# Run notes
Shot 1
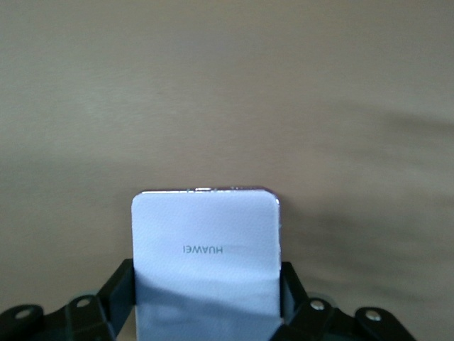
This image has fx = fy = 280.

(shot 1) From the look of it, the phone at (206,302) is thirteen centimetres from the camera.
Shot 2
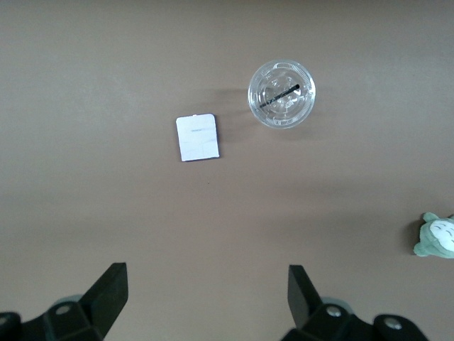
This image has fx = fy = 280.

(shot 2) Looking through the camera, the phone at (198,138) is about fifty-four centimetres away.
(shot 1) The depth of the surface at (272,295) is thirteen centimetres.
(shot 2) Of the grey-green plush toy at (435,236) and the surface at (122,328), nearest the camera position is the grey-green plush toy at (435,236).
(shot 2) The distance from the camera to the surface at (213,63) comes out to fifty-two centimetres.
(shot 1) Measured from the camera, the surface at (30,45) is sixteen centimetres away.
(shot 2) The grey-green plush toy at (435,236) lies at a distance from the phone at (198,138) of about fifty centimetres.
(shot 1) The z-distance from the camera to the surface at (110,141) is sixteen centimetres.
